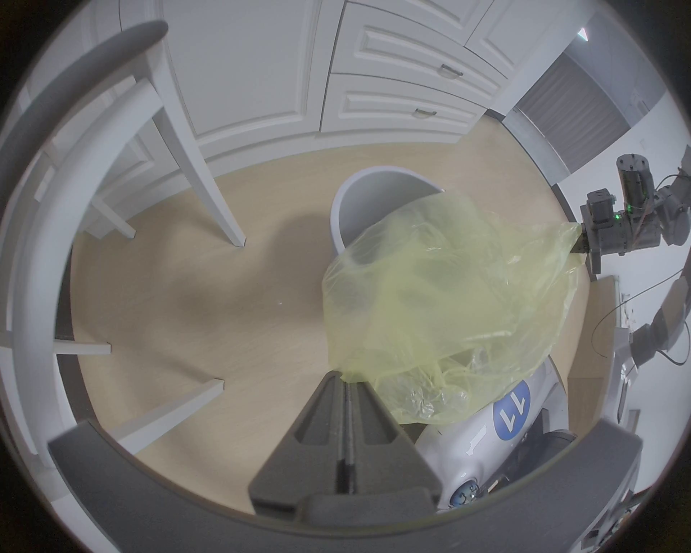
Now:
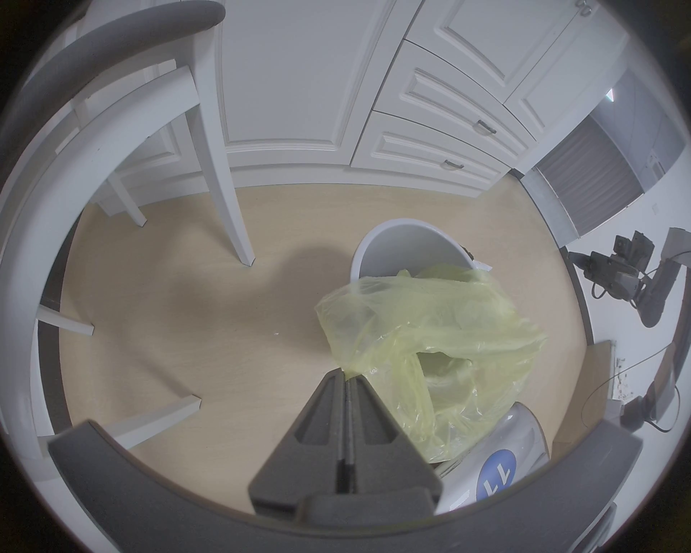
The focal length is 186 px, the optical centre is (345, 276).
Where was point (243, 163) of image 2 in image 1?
[215, 152]
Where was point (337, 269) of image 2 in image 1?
[326, 233]
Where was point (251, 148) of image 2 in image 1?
[219, 136]
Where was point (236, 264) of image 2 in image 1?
[230, 248]
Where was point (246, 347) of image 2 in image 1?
[255, 322]
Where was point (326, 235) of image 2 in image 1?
[310, 202]
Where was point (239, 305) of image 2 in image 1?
[240, 284]
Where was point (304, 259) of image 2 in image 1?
[292, 229]
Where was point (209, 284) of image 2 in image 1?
[208, 272]
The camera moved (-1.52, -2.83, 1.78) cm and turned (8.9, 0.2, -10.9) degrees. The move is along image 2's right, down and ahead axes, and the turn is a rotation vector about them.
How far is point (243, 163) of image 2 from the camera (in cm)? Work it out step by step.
Match in image 1: (215, 152)
Lens distortion: too large to triangulate
Estimated depth ~ 39.2 cm
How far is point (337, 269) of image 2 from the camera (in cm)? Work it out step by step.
Match in image 1: (326, 233)
Lens distortion: small
Without the rotation = (326, 233) rotated by (-8.9, -0.2, 10.9) degrees = (331, 260)
Shift in y = 260 - 269 = -9 px, too small to triangulate
Estimated depth ~ 46.4 cm
